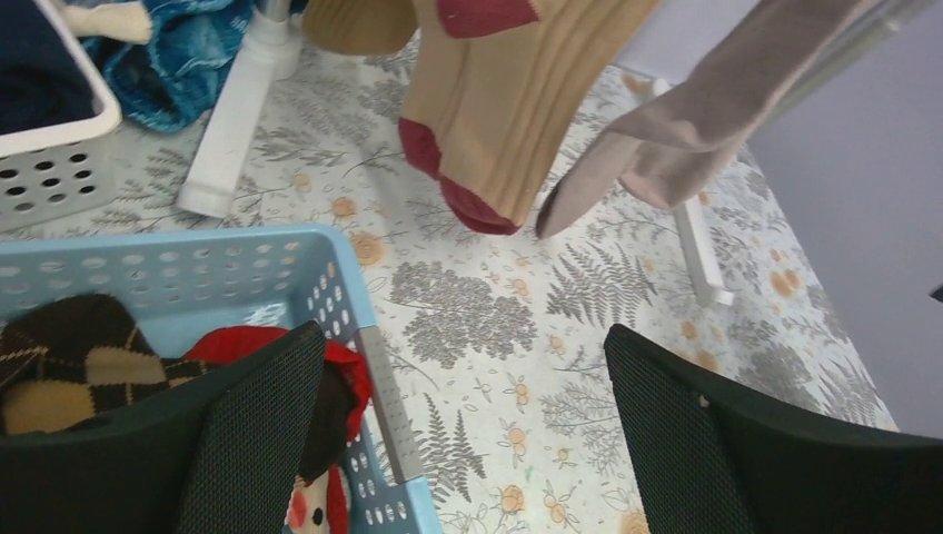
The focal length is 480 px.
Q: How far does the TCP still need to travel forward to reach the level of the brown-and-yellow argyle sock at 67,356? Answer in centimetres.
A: 4.0 cm
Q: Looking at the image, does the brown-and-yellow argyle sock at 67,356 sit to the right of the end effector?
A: No
